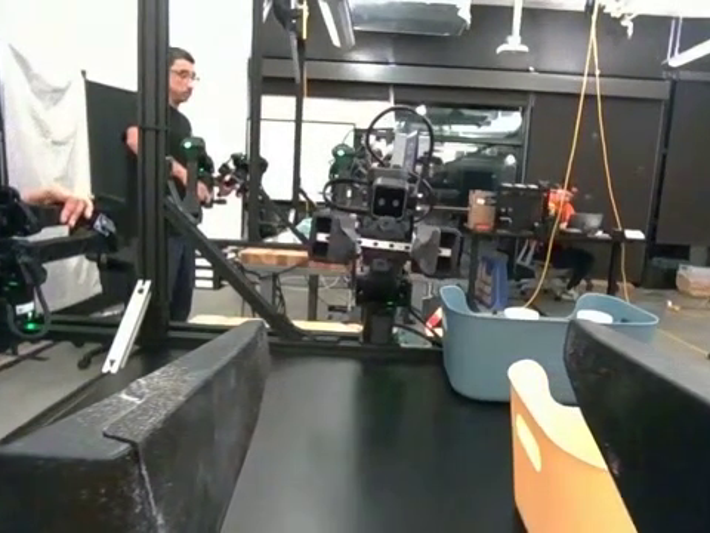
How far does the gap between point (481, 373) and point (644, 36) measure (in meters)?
4.593

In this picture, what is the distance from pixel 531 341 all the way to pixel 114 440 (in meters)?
0.575

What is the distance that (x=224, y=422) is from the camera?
0.273 ft

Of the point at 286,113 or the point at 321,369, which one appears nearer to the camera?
the point at 321,369

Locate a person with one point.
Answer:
[178, 141]

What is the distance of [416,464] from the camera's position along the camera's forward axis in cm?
46.4

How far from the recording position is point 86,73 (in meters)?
2.900

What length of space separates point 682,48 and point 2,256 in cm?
493.8

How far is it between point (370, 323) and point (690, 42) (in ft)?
15.247

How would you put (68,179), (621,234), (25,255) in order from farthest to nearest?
(621,234) > (68,179) > (25,255)

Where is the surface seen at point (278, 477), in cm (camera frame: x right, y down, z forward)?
(-6.8, 19.1, 43.8)

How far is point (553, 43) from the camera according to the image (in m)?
4.006

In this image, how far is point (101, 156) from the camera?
3.038m

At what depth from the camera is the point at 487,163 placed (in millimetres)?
4220

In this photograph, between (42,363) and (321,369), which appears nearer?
(321,369)

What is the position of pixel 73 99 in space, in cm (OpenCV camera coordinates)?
(-161.0, -95.4, 280.7)

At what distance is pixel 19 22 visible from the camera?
240.2 centimetres

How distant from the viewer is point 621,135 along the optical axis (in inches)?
160.13
